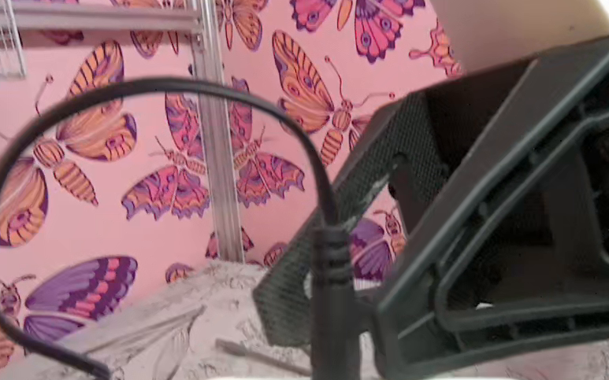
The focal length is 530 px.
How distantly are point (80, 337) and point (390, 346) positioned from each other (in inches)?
29.64

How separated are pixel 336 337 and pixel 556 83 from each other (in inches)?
2.93

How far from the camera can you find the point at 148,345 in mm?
710

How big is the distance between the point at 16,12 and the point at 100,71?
14.4 centimetres

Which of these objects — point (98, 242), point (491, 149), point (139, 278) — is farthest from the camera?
point (139, 278)

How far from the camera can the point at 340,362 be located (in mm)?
85

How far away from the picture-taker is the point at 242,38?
939mm

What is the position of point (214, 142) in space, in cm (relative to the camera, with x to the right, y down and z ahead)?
(-15.6, -7.8, 99.3)

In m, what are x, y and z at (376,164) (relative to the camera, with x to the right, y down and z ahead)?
(0.021, -0.006, 0.151)

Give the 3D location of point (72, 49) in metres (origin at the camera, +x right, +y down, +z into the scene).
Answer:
(-0.312, -0.178, 0.790)

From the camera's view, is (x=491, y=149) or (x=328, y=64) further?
(x=328, y=64)

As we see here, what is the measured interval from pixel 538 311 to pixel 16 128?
0.744 metres

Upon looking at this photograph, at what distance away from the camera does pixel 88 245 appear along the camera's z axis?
0.808 metres

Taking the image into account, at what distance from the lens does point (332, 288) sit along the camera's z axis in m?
0.092

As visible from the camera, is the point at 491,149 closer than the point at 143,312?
Yes

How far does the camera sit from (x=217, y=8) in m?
0.953

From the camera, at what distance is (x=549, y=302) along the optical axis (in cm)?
11.6

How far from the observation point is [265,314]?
12.6 centimetres

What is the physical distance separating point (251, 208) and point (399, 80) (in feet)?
1.220

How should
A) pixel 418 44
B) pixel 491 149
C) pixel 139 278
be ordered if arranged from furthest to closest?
pixel 139 278, pixel 418 44, pixel 491 149

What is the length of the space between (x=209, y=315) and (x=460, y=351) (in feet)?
2.338

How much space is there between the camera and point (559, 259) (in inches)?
4.95
